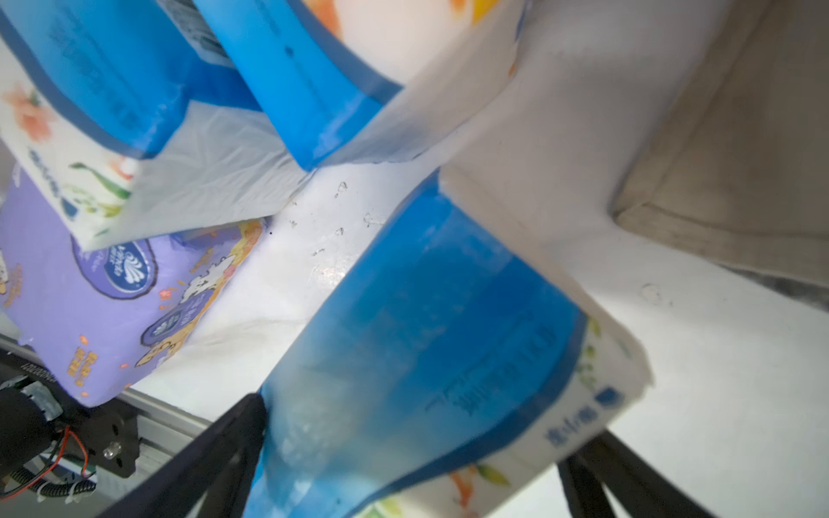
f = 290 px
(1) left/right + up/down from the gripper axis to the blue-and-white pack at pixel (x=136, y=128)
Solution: Left 67 mm and up 81 mm.
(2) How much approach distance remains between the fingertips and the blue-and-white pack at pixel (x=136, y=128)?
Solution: 13 mm.
